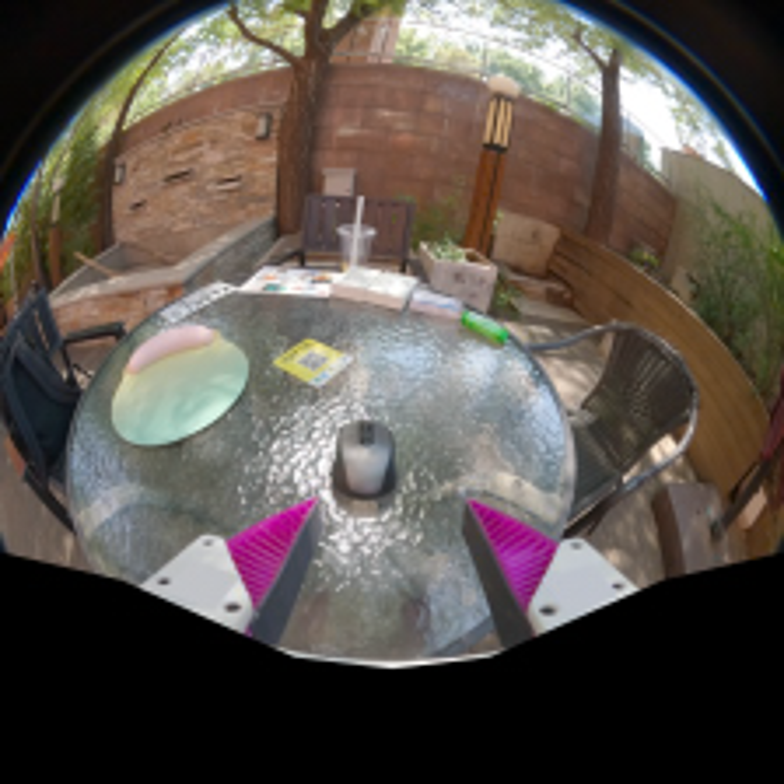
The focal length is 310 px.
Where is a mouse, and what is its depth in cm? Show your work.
Pixel: (362, 467)
Edges: (337, 460), (393, 460)
Apparent size = 393 - 337 = 56 px
Physical size ~ 5.2 cm
Distance = focal length * physical size / apparent size = 310 * 5.2 / 56 = 28.8 cm
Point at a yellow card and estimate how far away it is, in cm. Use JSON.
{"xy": [313, 362], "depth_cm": 42.5}
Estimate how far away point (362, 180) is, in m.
2.751
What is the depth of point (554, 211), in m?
2.950
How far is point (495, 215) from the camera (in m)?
1.975
